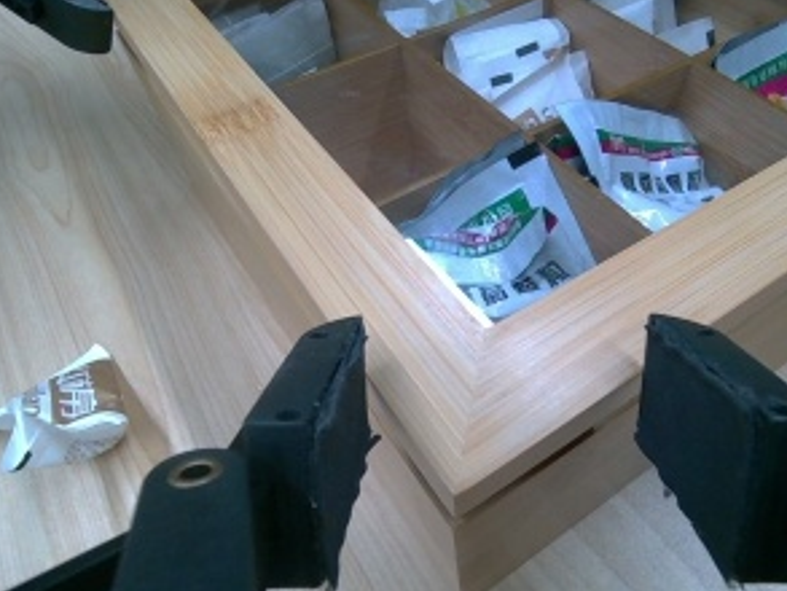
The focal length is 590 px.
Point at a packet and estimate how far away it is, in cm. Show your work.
Location: (63, 420)
Endpoints: (34, 389), (74, 462)
Size in pixels = √((74 − 34)² + (462 − 389)²) = 83 px
Physical size ≈ 2.6 cm
Depth = focal length × physical size ÷ size in pixels = 590 × 2.6 ÷ 83 = 18.5 cm
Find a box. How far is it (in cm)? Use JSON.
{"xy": [323, 154], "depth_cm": 14.3}
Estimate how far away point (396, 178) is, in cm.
24.2
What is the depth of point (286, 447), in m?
0.067
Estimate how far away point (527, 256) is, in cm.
15.4
